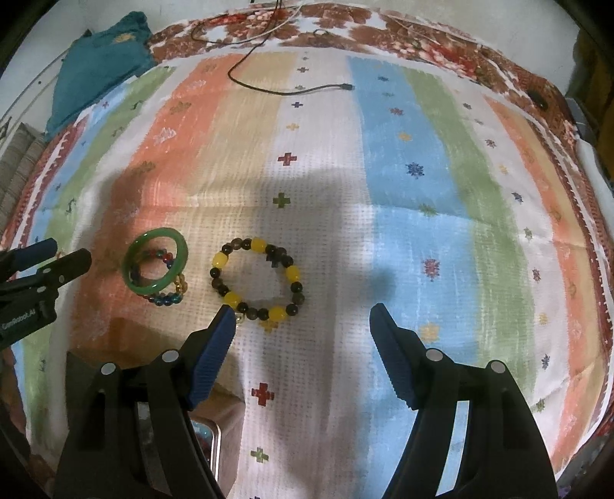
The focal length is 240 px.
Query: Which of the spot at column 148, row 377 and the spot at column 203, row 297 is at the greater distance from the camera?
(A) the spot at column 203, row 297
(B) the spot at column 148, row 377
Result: A
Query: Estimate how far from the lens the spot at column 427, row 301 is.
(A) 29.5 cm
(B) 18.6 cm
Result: B
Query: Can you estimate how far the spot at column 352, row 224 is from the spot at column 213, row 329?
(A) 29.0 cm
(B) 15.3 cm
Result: B
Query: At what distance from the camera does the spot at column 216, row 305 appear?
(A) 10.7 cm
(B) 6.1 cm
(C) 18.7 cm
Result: C
